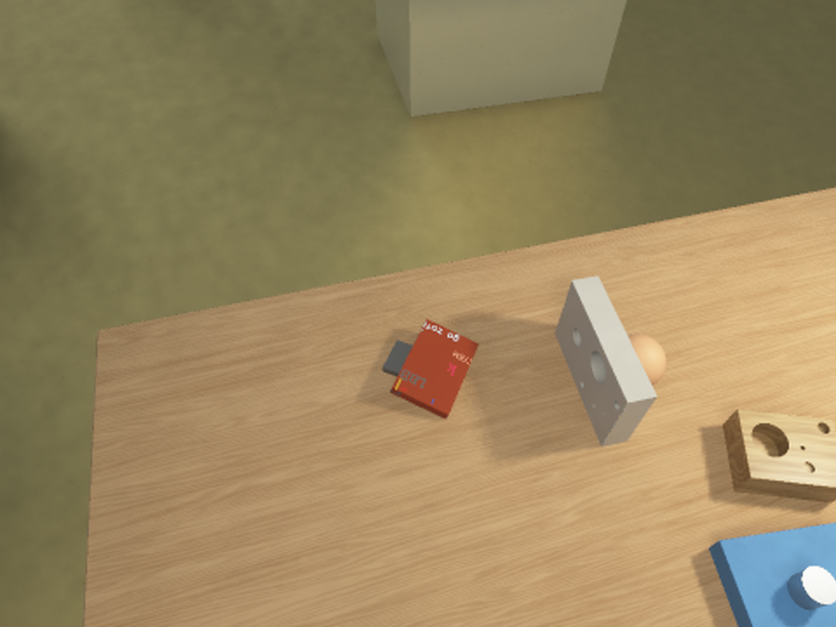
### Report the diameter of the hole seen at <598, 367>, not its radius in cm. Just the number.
3.7

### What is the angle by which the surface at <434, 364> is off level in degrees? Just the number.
13

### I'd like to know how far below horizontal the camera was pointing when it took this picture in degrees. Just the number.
54

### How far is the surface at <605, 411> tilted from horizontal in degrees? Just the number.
90

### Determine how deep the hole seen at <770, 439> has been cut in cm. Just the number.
2.4

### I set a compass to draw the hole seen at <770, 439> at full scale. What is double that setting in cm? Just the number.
4.1

